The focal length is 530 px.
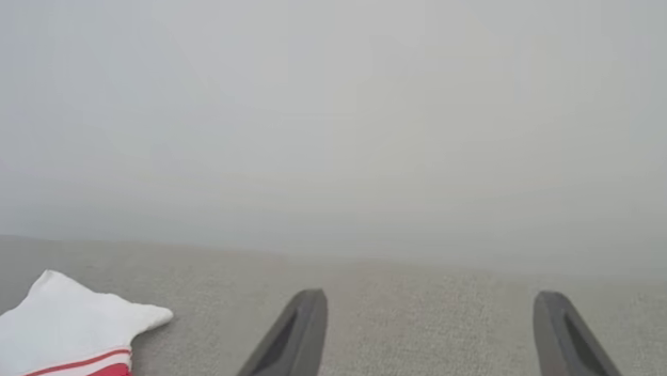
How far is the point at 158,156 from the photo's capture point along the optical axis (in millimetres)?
692

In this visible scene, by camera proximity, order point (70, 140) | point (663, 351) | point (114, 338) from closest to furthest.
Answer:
point (663, 351) < point (114, 338) < point (70, 140)

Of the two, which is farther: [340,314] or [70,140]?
[70,140]

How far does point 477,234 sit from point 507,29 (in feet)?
0.779

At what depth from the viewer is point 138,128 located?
679 millimetres

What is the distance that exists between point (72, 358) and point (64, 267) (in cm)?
13.7

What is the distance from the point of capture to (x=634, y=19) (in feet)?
1.360

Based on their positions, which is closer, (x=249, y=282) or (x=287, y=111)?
(x=249, y=282)

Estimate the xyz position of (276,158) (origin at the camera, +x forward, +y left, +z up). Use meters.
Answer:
(0.632, 0.063, 0.033)

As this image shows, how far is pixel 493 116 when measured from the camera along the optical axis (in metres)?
0.508

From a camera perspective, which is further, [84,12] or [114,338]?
[84,12]

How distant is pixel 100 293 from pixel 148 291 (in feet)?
0.126

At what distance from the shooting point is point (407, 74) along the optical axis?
1.698 feet

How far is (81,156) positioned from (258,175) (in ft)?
0.781

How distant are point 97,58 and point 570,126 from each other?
52.0 centimetres

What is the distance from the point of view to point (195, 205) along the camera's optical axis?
0.719m

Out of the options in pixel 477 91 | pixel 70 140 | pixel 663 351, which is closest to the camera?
pixel 663 351

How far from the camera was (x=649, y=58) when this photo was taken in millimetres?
425

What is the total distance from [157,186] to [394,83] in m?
0.359

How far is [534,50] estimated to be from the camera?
45.9 cm

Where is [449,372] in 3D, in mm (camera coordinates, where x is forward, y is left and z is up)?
(292, -66, -107)

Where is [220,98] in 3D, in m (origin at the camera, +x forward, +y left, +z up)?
(0.613, 0.122, 0.097)

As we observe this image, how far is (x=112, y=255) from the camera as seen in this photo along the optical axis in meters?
0.478
